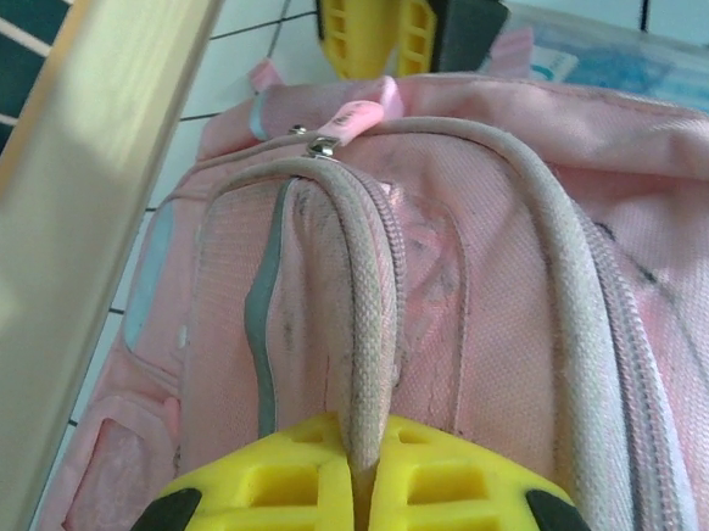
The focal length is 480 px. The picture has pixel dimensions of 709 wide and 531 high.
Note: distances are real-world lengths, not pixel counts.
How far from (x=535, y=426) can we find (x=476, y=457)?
25mm

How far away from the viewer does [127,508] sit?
0.28 m

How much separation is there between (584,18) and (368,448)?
1.050 ft

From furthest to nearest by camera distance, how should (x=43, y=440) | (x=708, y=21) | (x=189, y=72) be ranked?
(x=189, y=72) > (x=43, y=440) > (x=708, y=21)

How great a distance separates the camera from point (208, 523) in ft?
0.19

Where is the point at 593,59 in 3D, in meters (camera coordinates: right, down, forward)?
(0.141, -0.122, 0.284)

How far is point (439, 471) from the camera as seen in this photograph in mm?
72

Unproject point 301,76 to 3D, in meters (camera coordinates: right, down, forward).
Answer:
(-0.046, -0.163, 0.414)

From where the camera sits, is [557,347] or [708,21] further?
[708,21]

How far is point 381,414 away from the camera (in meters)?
0.08

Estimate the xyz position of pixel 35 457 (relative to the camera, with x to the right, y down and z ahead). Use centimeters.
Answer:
(-28.0, 16.9, 41.3)

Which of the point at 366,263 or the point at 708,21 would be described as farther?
the point at 708,21

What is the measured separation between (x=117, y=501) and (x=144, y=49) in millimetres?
422

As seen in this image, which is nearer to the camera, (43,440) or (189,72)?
(43,440)

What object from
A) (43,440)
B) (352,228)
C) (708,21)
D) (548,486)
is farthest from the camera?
(43,440)

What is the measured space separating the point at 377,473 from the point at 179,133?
469mm

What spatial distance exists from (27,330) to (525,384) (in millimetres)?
448

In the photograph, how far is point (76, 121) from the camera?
0.43m

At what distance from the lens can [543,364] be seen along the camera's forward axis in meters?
0.10

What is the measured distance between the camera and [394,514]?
0.06 metres

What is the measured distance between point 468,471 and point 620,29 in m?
0.31

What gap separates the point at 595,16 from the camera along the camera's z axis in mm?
299

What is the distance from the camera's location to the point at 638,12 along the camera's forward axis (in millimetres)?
286
